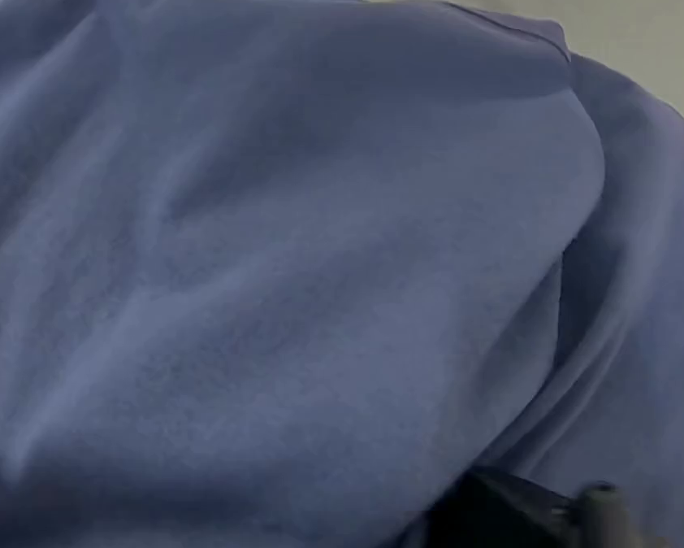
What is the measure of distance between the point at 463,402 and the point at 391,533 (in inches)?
1.18

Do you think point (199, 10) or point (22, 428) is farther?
point (199, 10)

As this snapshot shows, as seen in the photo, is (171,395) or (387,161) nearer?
(171,395)

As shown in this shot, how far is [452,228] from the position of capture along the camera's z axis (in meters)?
0.104

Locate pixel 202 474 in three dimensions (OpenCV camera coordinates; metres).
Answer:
(-0.025, 0.040, 0.083)

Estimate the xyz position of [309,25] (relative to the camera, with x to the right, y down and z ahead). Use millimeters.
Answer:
(-5, -68, 117)

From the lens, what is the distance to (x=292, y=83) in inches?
4.45

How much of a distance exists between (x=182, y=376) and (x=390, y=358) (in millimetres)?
42

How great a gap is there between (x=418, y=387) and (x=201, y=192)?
62mm

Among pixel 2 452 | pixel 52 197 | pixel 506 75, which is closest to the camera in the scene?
pixel 2 452

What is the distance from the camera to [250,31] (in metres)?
0.112

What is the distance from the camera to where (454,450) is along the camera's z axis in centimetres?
9.2

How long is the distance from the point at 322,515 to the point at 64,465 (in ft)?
0.174

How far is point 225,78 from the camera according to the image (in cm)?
11.1

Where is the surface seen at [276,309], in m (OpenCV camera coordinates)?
(-0.013, 0.007, 0.091)

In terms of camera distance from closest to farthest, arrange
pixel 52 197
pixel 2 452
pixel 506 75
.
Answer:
pixel 2 452
pixel 52 197
pixel 506 75

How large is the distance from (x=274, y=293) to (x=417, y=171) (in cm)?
4.6

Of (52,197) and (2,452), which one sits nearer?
(2,452)

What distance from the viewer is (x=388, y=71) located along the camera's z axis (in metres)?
0.124

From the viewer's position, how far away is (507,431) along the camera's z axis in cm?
10.6

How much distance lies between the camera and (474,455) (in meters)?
0.093

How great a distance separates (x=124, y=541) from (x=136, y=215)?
7.1 cm

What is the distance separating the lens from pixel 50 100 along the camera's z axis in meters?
0.097
